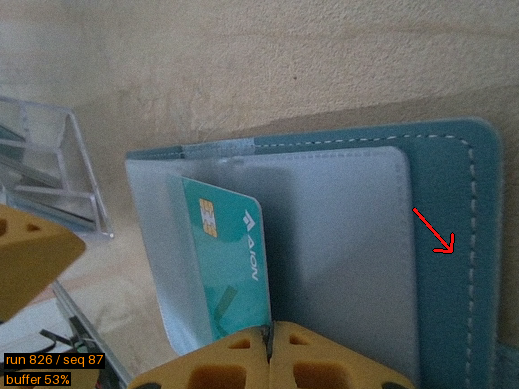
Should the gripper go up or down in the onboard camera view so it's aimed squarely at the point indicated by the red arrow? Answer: up
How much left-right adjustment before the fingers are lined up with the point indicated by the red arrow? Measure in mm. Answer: 32 millimeters right
